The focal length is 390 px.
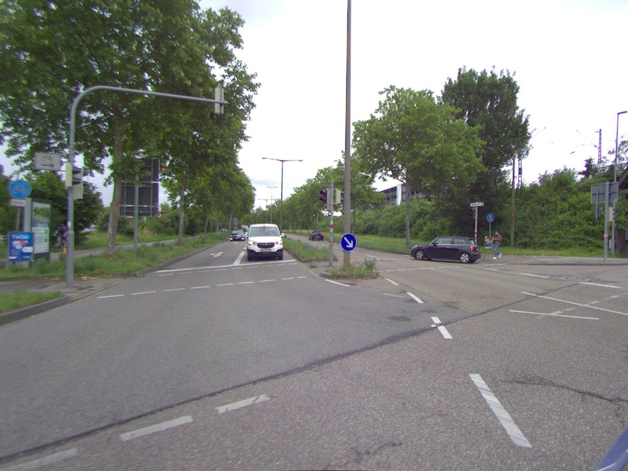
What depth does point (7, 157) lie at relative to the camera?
49.2 ft

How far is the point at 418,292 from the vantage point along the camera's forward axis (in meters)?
9.82

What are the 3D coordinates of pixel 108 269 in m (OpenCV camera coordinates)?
(-6.67, 1.07, 12.97)

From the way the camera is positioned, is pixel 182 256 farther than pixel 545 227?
No

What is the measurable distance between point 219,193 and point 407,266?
35.2 m

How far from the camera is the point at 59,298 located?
8190 millimetres

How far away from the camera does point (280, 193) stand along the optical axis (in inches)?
1971

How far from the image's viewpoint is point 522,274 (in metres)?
14.9

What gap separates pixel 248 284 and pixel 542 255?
22.2 meters

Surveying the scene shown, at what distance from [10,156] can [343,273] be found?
1324 cm

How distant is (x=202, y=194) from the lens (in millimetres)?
42258

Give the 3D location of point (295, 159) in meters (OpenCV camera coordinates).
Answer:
(-2.29, -9.44, 50.32)

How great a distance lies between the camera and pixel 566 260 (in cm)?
2198

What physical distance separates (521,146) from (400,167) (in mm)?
11723

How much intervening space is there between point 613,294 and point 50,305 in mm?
13156

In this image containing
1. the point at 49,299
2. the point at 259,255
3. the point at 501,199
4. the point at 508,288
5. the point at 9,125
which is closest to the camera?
the point at 49,299

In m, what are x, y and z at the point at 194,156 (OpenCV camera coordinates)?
(-9.01, -5.75, 29.67)

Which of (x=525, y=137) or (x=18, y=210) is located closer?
(x=18, y=210)

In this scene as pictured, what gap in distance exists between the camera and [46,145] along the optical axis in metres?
17.5

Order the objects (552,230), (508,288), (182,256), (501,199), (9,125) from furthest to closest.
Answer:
(501,199)
(552,230)
(182,256)
(9,125)
(508,288)

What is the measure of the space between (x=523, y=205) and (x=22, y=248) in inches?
1575

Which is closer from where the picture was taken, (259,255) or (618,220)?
(259,255)

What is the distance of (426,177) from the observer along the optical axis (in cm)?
2755
